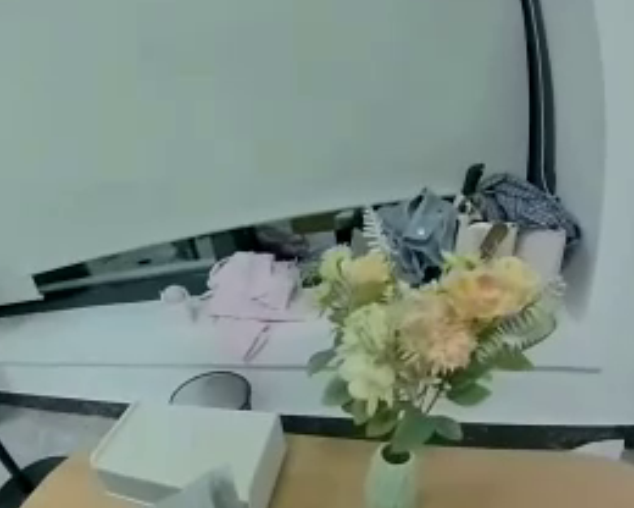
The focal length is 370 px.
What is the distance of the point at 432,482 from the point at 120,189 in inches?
39.32

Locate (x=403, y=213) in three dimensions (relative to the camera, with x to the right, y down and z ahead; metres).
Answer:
(0.184, -0.087, 0.852)

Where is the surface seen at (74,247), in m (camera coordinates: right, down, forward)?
(-0.756, -0.061, 1.034)

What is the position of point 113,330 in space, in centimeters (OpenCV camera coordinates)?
(-64.5, 22.4, 104.9)

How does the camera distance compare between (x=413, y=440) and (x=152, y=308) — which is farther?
(x=152, y=308)

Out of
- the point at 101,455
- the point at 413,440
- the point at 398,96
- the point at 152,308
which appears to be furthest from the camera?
the point at 152,308

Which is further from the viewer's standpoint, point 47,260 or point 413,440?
point 47,260

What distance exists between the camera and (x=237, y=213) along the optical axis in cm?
97.6

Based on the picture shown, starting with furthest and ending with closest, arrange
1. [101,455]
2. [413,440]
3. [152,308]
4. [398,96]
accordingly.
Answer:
[152,308]
[398,96]
[101,455]
[413,440]

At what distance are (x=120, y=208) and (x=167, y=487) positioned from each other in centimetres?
85.6

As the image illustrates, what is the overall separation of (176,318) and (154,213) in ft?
1.01

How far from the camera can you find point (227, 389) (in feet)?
3.01

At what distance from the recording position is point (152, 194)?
965mm

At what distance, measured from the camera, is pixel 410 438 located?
0.25m

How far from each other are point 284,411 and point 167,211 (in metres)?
0.64

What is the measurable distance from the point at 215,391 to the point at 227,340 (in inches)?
5.78

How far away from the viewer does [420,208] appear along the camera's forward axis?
0.78 meters

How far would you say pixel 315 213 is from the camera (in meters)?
0.97

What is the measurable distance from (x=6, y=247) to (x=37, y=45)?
710 mm

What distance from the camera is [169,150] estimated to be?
0.93m

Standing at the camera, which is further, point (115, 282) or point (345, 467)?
point (115, 282)

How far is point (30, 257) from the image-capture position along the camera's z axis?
1055mm

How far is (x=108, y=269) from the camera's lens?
128.2cm
